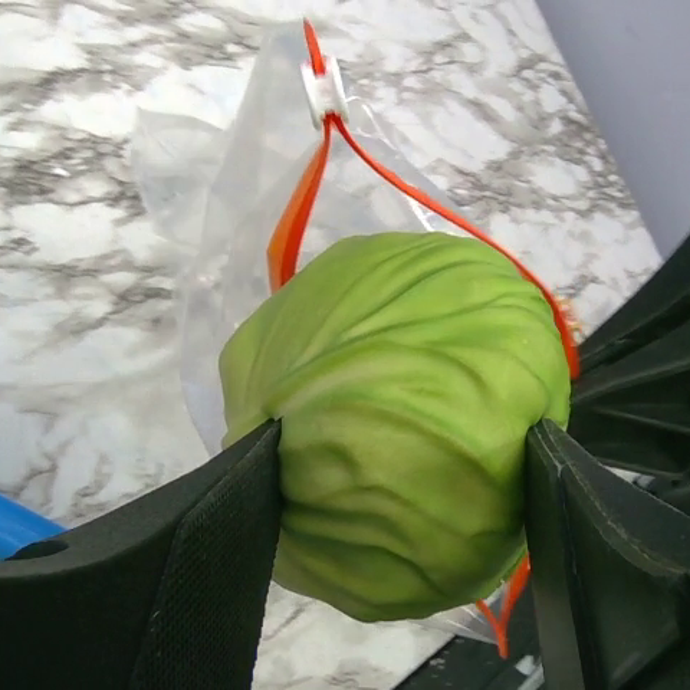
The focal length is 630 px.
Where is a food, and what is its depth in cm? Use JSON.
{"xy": [396, 417], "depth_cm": 12.2}
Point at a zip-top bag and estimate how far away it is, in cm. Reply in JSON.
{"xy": [201, 186], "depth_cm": 44.6}
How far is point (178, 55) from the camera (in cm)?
47.2
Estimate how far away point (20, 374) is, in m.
0.347
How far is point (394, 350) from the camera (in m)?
0.129
